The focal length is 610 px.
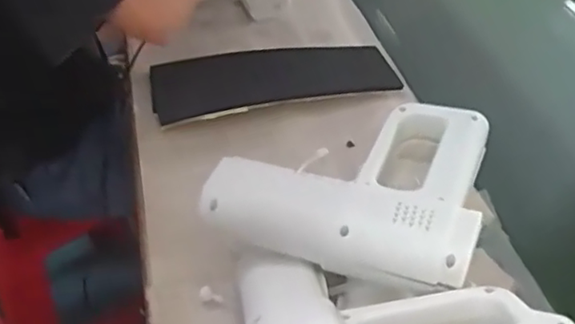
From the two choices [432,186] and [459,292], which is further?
[432,186]

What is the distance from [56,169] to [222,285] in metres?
0.428

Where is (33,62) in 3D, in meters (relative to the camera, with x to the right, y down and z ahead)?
(-0.295, -0.116, 0.712)

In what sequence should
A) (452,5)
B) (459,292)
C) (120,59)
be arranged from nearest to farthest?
(459,292) < (120,59) < (452,5)

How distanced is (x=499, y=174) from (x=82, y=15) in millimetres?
1612

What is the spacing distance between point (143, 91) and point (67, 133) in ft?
0.438

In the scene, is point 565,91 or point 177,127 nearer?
point 177,127

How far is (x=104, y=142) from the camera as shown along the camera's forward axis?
0.852 metres

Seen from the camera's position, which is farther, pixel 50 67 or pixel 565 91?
pixel 565 91

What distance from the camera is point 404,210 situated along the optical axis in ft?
1.480

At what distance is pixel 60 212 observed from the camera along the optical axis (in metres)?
0.908

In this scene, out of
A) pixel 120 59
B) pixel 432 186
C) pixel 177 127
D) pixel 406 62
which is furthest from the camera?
pixel 406 62

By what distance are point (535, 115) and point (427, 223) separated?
5.330 ft

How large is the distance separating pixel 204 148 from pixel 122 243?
771 mm

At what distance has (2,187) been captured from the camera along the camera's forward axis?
858 mm

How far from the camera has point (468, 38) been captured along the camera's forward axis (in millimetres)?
1763

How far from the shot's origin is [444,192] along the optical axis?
474mm

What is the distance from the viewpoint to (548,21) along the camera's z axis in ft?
5.561

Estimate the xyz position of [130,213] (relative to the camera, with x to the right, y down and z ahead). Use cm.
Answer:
(-23.5, 7.7, 91.9)

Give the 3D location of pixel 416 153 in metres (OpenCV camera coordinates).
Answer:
(0.122, -0.008, 0.581)

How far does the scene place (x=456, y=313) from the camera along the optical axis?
0.417m

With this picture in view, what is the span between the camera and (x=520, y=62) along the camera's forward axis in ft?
6.071

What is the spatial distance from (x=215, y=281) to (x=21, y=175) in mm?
438
